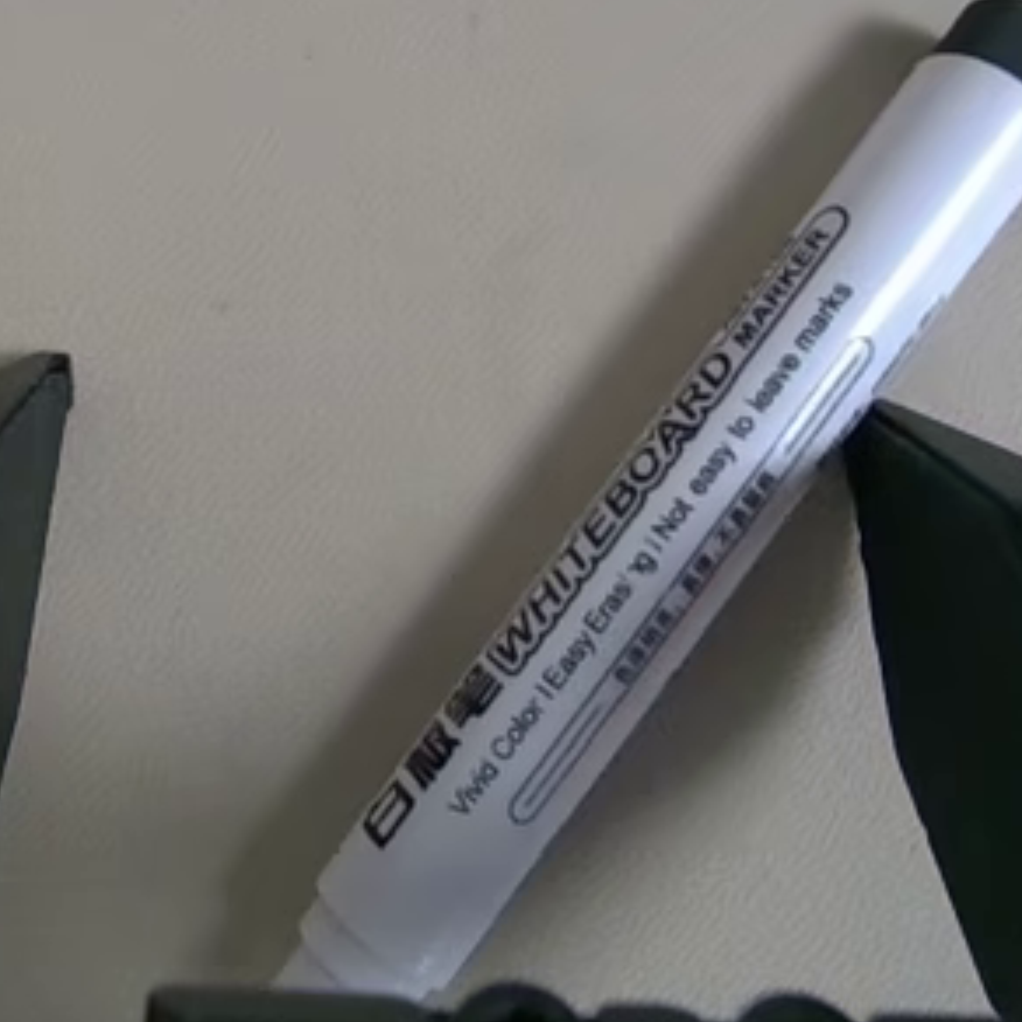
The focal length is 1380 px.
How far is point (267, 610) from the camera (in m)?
0.122
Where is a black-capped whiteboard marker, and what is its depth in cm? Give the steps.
Position in the image: (691, 526)
Opposite edges: (625, 464), (755, 559)
Apparent size = √((755 - 625)² + (559 - 464)²) = 161 px
Actual size ≈ 1.3 cm
Depth = focal length · actual size / apparent size = 1380 · 1.3 / 161 = 11.1 cm
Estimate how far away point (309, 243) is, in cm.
12.4
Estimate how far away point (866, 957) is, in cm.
11.7
